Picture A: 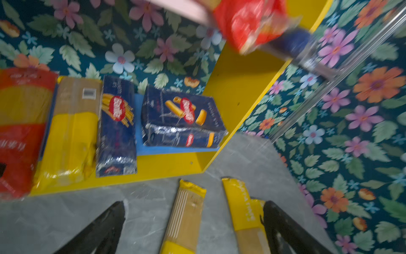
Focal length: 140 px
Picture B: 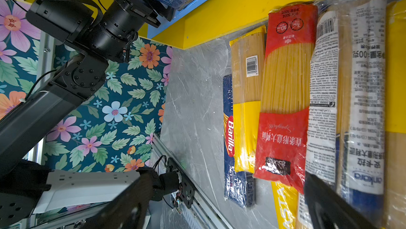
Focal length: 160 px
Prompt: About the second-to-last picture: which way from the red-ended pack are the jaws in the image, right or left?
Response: right

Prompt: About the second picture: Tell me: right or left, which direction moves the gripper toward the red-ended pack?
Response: right

